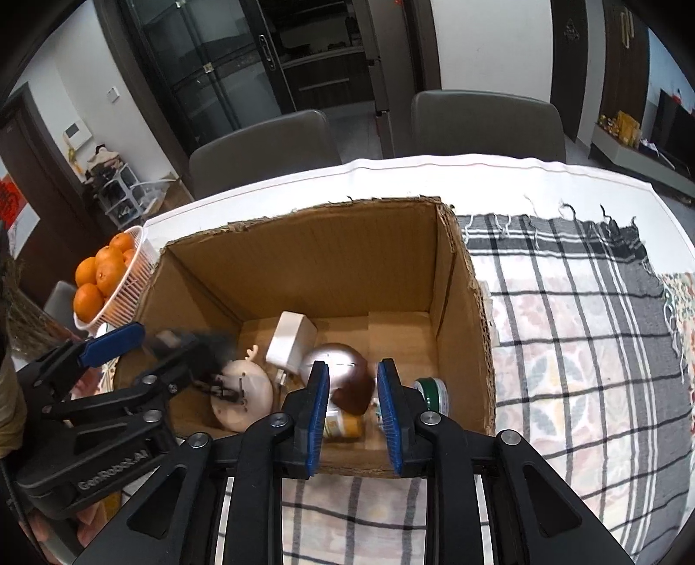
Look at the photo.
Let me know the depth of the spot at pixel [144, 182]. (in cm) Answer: From the lens, the spot at pixel [144, 182] is about 119.4 centimetres away.
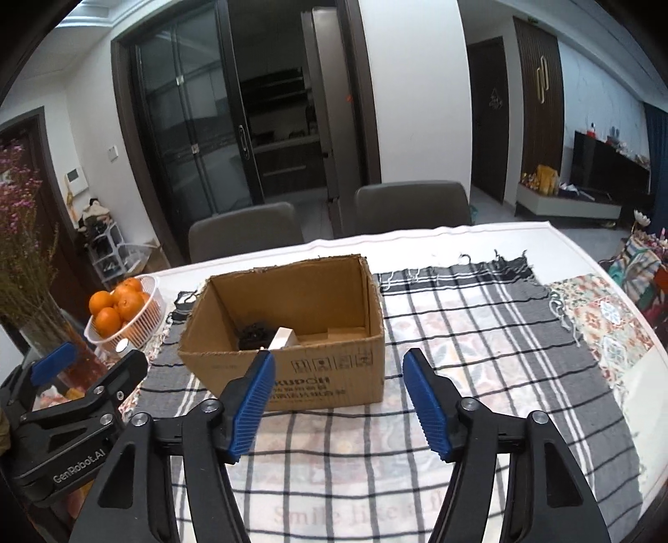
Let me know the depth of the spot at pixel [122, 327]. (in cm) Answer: From the lens, the spot at pixel [122, 327] is about 42.1 centimetres away.
